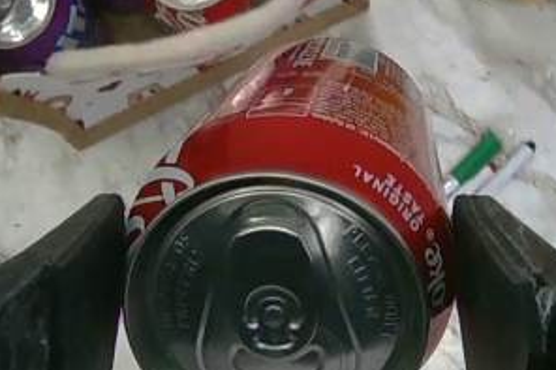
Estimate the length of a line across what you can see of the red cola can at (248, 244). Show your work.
True size ~ 5.8 cm
Edges: (128, 244), (451, 244)
Size in the image = 451 - 128 = 323 px
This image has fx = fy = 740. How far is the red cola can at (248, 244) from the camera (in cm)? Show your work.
Depth = focal length * true size / size in the image = 740 * 5.8 / 323 = 13.3 cm
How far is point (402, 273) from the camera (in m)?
0.124
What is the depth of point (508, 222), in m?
0.124
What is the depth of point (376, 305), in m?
0.124
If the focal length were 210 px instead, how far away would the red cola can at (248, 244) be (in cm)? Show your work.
Depth = focal length * true size / size in the image = 210 * 5.8 / 323 = 3.8 cm
